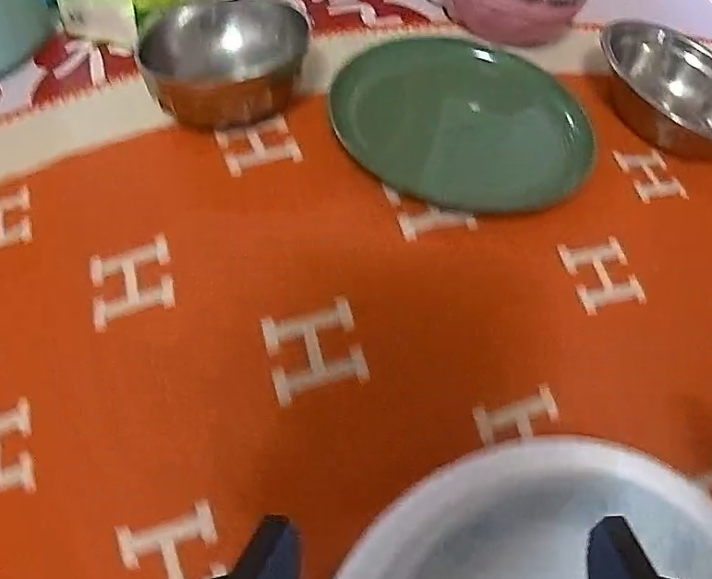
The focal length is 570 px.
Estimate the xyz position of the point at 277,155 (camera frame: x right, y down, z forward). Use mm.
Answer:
(-49, -83, 344)

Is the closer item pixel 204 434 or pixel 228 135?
pixel 204 434

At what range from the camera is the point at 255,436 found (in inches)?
9.81

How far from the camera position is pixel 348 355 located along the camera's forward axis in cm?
27.4

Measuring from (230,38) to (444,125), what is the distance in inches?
6.18

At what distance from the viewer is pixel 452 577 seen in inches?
8.24

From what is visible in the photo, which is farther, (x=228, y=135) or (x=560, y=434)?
(x=228, y=135)

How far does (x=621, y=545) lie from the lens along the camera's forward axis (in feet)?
0.296

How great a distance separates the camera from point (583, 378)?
27.5cm

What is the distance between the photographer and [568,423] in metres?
0.260

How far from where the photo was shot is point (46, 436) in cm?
24.2

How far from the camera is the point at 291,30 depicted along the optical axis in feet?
1.134

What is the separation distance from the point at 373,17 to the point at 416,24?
3.6cm

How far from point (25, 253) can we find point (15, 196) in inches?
2.11

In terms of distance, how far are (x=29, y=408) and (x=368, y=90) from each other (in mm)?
280

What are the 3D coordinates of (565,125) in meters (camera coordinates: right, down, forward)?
(0.140, -0.119, 0.366)

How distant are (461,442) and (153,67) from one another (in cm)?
28.3

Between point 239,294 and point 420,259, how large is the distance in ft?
0.321

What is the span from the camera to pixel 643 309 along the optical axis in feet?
0.989

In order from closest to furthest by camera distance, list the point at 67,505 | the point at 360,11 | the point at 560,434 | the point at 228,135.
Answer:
1. the point at 67,505
2. the point at 560,434
3. the point at 228,135
4. the point at 360,11

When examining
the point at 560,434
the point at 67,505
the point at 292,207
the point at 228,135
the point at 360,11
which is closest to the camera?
the point at 67,505

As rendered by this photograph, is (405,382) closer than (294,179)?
Yes

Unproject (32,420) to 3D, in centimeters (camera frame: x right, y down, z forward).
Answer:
(-16.3, 5.7, 24.5)
